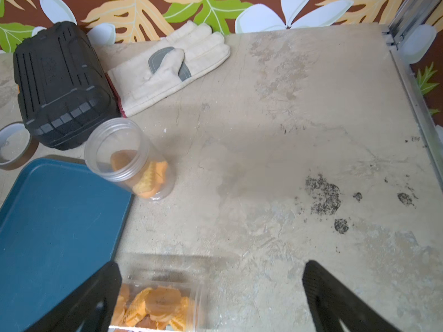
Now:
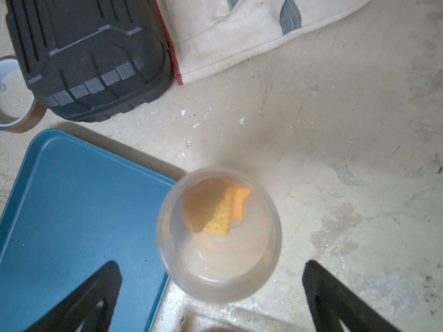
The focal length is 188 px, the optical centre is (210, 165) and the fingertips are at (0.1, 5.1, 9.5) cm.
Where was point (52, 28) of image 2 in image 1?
[44, 95]
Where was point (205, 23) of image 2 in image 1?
[138, 83]
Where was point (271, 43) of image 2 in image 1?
[176, 86]
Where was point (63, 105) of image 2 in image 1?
[46, 133]
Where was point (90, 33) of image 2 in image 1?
[66, 93]
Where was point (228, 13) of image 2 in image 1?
[150, 77]
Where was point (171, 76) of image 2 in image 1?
[118, 112]
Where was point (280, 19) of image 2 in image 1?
[178, 74]
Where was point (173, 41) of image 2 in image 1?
[120, 96]
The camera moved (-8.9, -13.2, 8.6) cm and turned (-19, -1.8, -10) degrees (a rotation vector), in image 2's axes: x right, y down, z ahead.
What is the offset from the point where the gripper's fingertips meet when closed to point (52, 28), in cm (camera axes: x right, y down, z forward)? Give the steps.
Match in image 1: (44, 95)
Lens distortion: small
With the camera's turn undone = (44, 95) rotated by (19, 1.8, 10) degrees = (40, -22)
Disparity in y = -22 − 28 = -50 px
Pixels from centre = -22 − 165 = -187 px
Depth = (focal length × move down − pixels from centre × move ahead) ÷ disparity = (188 × (-13.2) − (-187) × 8.6) ÷ (-50) = (-2481.6 − (-1608.2)) ÷ (-50) = -873.4 ÷ (-50) = 17.5 cm
Right of the camera ≈ -14.8 cm
Down from the camera ≈ -12.0 cm
From the fingertips = (right, down, depth) − fingertips = (-14.8, -12.0, 17.5) − (0.1, 5.1, 9.5) = (-14.9, -17.1, 8.0) cm
Is that point where the fingertips would close? no
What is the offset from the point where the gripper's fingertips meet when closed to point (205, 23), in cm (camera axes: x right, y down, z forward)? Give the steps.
Match in image 1: (138, 83)
Lens distortion: small
With the camera's turn undone = (138, 83) rotated by (19, 1.8, 10) degrees = (153, -21)
Disparity in x = 153 − 205 = -52 px
Pixels from centre = 153 − 210 = -57 px
Depth = (focal length × move right − pixels from centre × move ahead) ÷ disparity = (188 × (-8.9) − (-57) × 8.6) ÷ (-52) = (-1673.2 − (-490.2)) ÷ (-52) = -1183 ÷ (-52) = 22.8 cm
Right of the camera ≈ -0.5 cm
Down from the camera ≈ -16.1 cm
From the fingertips = (right, down, depth) − fingertips = (-0.5, -16.1, 22.8) − (0.1, 5.1, 9.5) = (-0.6, -21.2, 13.3) cm
Is that point where the fingertips would close? no
